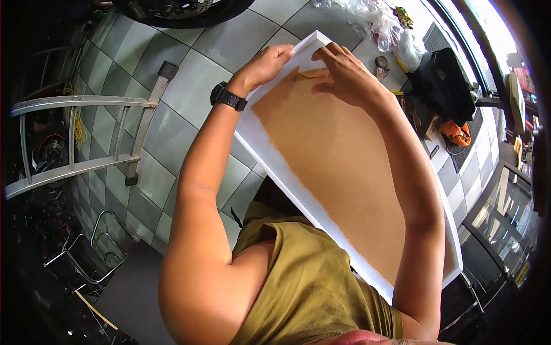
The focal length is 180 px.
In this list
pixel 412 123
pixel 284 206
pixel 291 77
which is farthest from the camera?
pixel 412 123

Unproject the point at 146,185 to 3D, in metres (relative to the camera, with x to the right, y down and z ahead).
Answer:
(-0.807, 0.091, 0.879)

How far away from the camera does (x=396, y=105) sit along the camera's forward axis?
0.700 ft

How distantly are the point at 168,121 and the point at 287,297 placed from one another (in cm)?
89.5

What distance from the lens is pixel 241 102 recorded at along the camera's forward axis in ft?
0.973

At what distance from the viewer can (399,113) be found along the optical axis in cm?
21.3

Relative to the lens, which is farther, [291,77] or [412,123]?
[412,123]

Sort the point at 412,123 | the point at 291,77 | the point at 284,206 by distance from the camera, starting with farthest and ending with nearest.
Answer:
the point at 412,123 → the point at 284,206 → the point at 291,77

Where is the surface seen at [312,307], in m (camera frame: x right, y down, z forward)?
(0.041, 0.154, 0.153)

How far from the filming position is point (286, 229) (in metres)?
0.286

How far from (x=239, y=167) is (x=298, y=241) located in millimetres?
615

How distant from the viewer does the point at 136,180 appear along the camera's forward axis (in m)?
0.851

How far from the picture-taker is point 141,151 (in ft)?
2.564

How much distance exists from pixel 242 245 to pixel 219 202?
1.910ft

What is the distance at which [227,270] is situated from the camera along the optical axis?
16.7 centimetres

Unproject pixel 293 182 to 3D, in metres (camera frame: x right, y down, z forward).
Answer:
(0.039, 0.025, 0.393)

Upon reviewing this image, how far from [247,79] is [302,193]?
26.3 centimetres

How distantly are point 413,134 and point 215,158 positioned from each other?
346 mm

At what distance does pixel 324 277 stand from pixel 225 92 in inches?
13.07

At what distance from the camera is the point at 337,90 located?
0.867 ft

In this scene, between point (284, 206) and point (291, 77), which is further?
point (284, 206)

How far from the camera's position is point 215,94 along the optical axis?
11.15 inches
